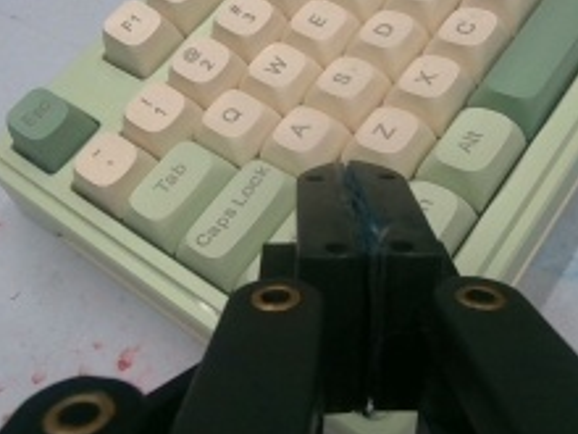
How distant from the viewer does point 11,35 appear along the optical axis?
253 millimetres

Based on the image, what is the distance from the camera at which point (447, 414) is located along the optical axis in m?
0.074

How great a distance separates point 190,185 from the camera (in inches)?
5.54

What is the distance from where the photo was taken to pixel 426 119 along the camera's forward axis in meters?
0.138

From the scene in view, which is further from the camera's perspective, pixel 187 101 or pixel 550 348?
pixel 187 101

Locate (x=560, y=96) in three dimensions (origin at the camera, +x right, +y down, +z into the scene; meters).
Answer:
(0.067, -0.030, 0.140)

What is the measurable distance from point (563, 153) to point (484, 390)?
0.304 feet

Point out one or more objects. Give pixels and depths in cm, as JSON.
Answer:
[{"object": "keyboard", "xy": [337, 64], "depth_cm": 15.1}]

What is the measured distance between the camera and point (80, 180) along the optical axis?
149 mm

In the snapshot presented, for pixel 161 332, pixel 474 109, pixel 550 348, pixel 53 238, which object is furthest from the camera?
pixel 53 238

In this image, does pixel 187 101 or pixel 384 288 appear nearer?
pixel 384 288

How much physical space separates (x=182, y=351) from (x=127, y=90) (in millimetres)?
77

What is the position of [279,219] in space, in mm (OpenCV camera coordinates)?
(-2, 1, 135)

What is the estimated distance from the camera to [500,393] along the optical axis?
2.21 inches

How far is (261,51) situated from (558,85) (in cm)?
7.9

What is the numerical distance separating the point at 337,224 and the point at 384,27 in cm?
8.2

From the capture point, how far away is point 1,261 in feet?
0.612

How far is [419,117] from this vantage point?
0.139 m
